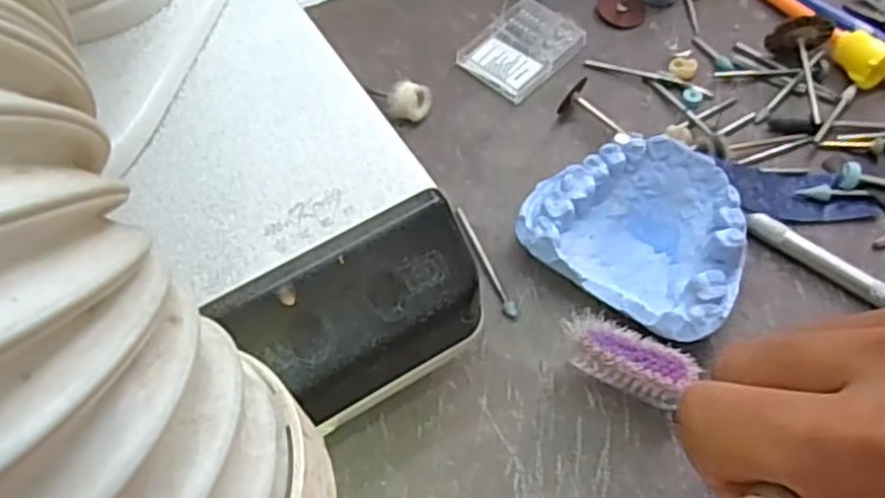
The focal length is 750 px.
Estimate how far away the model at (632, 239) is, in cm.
24.8
